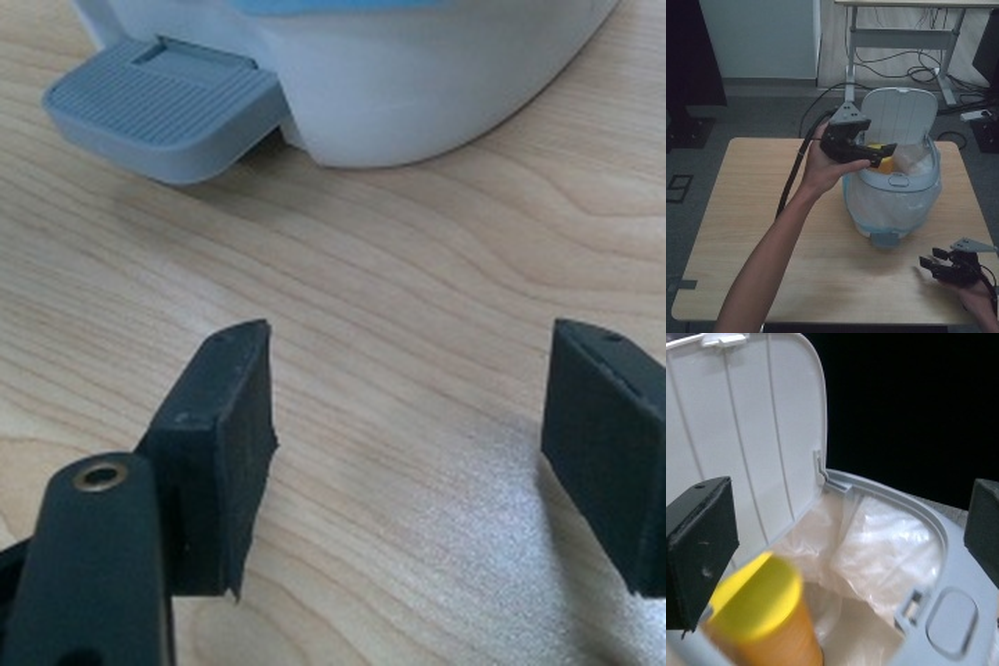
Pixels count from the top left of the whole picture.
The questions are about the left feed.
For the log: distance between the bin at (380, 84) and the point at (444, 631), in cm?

Approximately 11.3 cm

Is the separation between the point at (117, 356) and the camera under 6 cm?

No

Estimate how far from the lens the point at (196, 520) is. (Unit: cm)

Approximately 7.2 cm

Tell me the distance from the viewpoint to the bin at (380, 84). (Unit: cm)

Approximately 13.7 cm

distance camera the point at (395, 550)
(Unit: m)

Approximately 0.108 m

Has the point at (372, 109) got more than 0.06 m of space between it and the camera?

Yes

